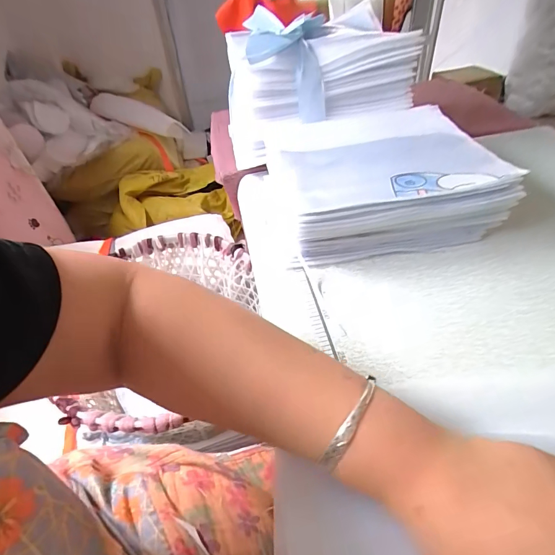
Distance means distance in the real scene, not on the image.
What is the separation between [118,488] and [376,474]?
0.287 meters

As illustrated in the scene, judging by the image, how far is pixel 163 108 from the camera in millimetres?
2144

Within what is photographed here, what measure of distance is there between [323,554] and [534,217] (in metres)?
0.443

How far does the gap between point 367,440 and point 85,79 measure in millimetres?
2168

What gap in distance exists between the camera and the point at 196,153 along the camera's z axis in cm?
234.7

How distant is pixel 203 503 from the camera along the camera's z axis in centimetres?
34.6

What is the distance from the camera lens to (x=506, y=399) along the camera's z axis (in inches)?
11.21

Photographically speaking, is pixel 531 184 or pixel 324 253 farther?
pixel 531 184

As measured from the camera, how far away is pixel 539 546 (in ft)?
0.585

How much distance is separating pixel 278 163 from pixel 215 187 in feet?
3.751

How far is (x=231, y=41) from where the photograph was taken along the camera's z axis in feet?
1.939

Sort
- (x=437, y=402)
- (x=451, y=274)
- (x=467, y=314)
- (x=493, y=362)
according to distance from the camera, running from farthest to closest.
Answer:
(x=451, y=274)
(x=467, y=314)
(x=493, y=362)
(x=437, y=402)

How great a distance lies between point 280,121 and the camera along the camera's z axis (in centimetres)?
51.2

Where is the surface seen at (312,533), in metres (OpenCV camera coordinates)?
(0.021, 0.152, 0.225)

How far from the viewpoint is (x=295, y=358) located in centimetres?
23.9

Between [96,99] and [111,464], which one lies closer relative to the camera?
[111,464]

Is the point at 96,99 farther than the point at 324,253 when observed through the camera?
Yes

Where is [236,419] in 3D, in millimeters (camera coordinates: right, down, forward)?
(-26, 89, 237)

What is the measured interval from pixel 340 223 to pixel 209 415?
0.724 ft

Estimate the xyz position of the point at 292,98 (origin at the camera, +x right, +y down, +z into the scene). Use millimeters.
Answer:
(20, -233, 492)

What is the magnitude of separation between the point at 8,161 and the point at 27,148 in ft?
0.512

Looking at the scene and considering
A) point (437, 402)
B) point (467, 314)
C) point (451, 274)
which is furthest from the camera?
point (451, 274)

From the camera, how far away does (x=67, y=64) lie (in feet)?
5.840
